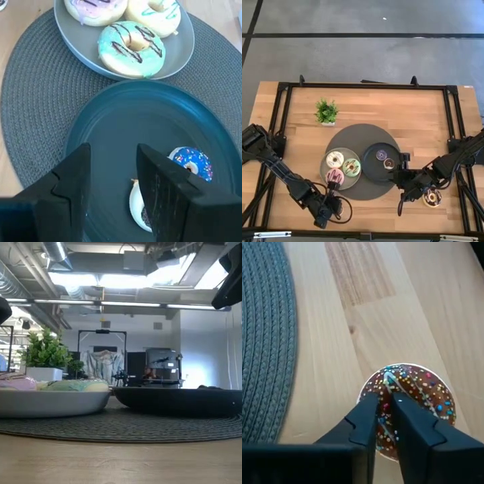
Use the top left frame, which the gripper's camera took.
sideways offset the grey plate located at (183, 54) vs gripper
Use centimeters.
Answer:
11.1 centimeters right, approximately.
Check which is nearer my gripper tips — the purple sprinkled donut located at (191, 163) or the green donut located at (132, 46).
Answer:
Looks like the purple sprinkled donut.
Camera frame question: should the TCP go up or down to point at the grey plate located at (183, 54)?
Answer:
Up, in the image.
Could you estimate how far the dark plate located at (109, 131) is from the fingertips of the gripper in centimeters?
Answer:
Roughly 13.1 centimeters.
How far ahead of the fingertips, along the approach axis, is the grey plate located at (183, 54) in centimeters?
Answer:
21.6 centimeters in the pointing direction.
